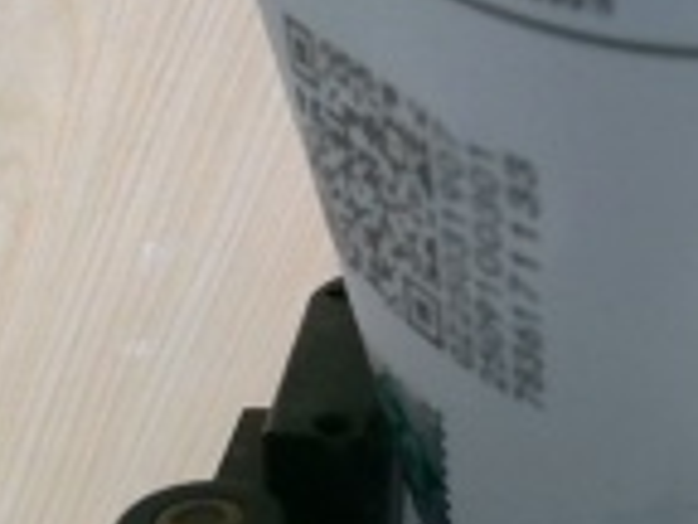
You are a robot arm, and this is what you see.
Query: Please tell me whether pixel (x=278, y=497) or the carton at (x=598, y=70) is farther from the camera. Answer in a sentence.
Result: In this photo, of pixel (x=278, y=497) and the carton at (x=598, y=70), the more distant one is pixel (x=278, y=497).
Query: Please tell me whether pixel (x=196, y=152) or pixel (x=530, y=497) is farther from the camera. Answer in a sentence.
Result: In this photo, of pixel (x=196, y=152) and pixel (x=530, y=497), the more distant one is pixel (x=196, y=152).
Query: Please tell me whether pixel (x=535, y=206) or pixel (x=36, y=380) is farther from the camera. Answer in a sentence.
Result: In this photo, of pixel (x=535, y=206) and pixel (x=36, y=380), the more distant one is pixel (x=36, y=380).
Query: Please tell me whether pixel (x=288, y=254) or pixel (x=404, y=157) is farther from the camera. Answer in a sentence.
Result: In this photo, of pixel (x=288, y=254) and pixel (x=404, y=157), the more distant one is pixel (x=288, y=254).
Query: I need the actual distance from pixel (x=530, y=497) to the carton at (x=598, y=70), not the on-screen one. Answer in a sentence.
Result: The vector from pixel (x=530, y=497) to the carton at (x=598, y=70) has a length of 1.5 inches.
